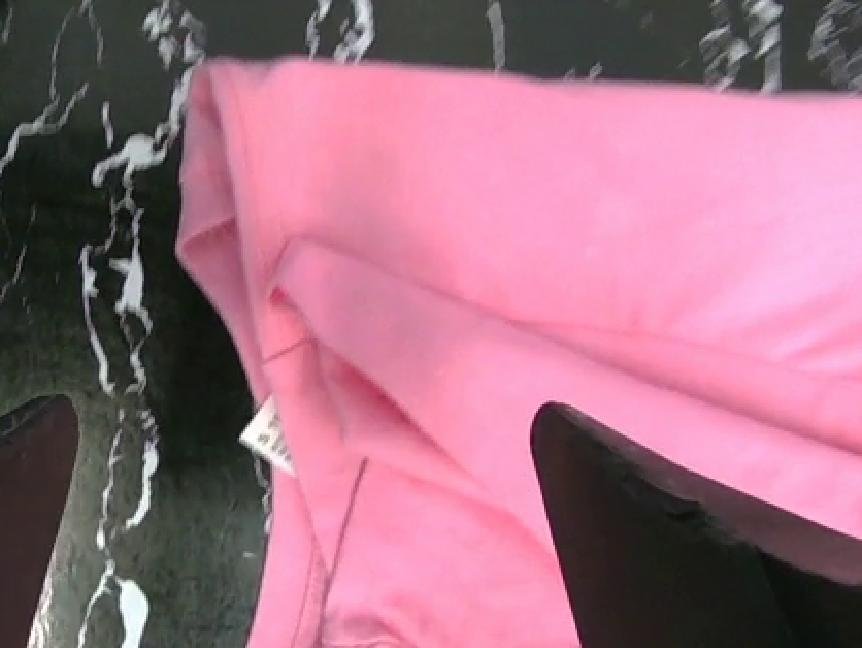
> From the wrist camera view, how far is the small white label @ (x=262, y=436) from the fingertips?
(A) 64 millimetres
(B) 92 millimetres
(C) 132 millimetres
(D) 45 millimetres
B
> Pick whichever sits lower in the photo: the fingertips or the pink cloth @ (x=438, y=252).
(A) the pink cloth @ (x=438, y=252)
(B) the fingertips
B
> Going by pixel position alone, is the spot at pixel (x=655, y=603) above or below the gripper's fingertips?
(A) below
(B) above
A
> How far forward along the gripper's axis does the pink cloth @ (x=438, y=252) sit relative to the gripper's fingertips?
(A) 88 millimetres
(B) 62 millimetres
A
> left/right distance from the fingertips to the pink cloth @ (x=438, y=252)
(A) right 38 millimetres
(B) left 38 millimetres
A
